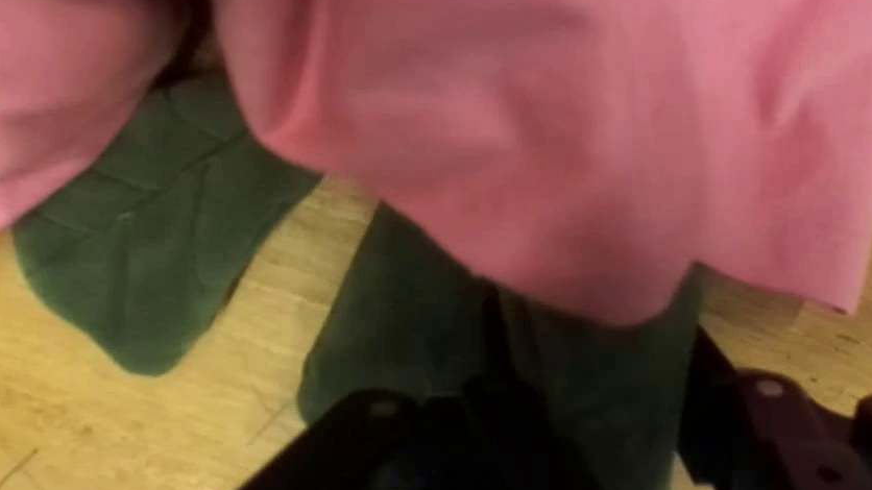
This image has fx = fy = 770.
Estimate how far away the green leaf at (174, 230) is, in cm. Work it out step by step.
Physical span ≈ 3.7 cm
Edges: (101, 156), (232, 290)
Apparent span = √((232 − 101)² + (290 − 156)²) = 187 px
Depth = focal length × physical span / apparent span = 770 × 3.7 / 187 = 15.2 cm
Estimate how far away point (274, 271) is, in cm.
17.5
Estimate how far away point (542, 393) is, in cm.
12.5
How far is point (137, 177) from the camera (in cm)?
14.7
